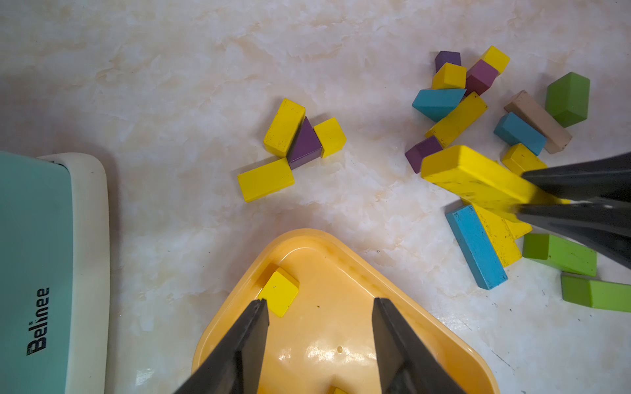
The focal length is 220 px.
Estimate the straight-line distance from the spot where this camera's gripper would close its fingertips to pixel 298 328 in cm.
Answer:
16.9

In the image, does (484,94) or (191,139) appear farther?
(484,94)

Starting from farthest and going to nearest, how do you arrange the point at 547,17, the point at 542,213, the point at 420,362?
the point at 547,17 → the point at 542,213 → the point at 420,362

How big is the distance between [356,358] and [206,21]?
43.4 centimetres

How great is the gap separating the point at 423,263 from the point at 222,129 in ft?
0.948

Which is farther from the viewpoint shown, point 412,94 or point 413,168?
point 412,94

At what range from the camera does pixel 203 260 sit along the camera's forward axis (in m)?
0.244

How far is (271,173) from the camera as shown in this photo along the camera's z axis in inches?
10.02

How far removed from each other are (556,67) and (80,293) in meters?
0.656

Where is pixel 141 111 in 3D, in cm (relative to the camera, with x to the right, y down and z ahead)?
(-21.5, -8.8, 26.8)

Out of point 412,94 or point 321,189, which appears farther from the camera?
point 412,94

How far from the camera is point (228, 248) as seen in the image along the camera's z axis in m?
0.249

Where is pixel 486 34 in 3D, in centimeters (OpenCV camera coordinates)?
(26.2, -22.3, 34.2)

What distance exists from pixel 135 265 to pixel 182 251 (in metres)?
0.049

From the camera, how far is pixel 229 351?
6.5 centimetres

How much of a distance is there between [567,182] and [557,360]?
0.873ft

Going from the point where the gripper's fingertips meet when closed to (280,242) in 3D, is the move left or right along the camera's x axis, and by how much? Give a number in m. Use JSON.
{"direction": "left", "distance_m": 0.033}

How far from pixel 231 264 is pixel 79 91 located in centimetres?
27.0

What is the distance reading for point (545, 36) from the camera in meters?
0.353

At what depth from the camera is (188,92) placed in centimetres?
27.8

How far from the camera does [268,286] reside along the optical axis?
21.5 cm

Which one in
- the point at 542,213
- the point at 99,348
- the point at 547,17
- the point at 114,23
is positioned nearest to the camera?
the point at 542,213

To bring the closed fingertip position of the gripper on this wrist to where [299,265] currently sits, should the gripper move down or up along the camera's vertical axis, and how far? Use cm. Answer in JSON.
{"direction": "down", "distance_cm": 3.0}

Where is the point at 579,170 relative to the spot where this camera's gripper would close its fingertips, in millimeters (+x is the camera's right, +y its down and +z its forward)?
(151, -60, 33)

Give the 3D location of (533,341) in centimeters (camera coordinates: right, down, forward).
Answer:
(25.5, 17.0, 26.1)

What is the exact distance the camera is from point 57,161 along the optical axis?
20.9 centimetres

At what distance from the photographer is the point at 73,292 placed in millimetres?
192
